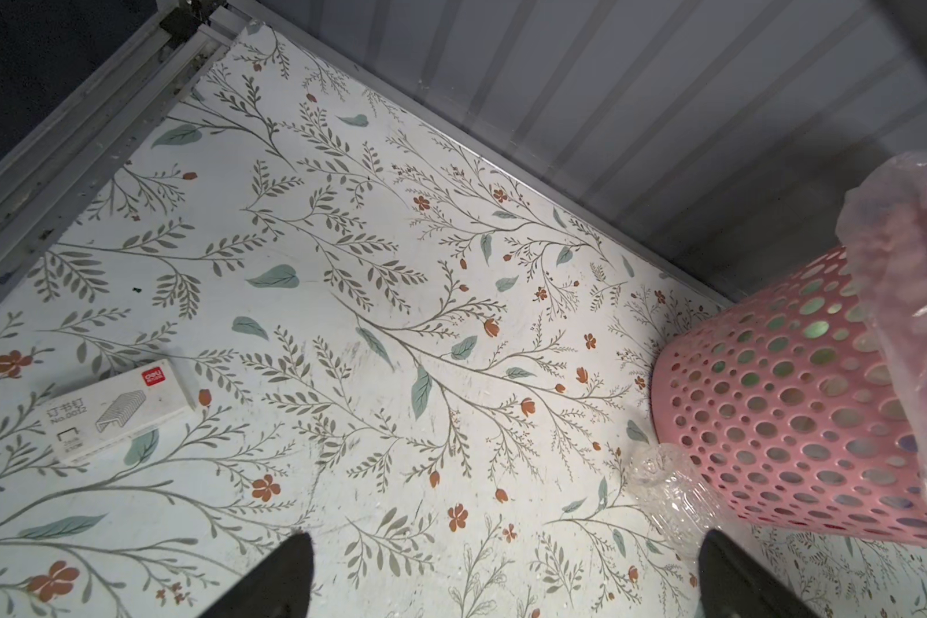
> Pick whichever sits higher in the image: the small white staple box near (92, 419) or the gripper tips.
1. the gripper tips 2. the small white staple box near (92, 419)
2.
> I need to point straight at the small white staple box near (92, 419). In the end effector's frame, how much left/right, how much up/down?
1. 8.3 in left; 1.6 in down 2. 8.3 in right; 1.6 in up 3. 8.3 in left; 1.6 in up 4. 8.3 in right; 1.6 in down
1.
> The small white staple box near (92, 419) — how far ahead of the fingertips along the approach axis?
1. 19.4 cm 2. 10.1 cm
2.
